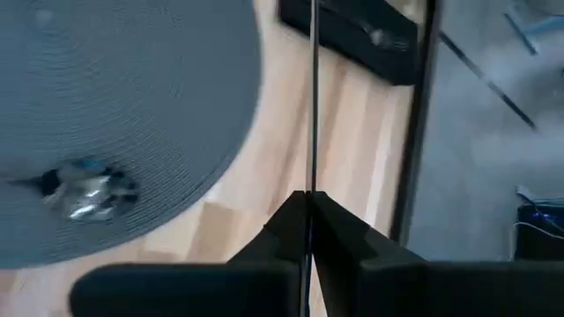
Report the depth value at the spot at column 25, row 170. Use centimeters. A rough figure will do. 20 cm
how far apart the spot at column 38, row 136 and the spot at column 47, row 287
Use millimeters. 108 mm
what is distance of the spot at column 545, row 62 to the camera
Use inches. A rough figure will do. 100 in
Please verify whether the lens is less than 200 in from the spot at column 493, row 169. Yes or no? yes
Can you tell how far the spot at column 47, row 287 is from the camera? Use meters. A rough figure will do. 0.20 m
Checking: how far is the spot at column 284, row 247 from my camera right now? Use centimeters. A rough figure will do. 6 cm
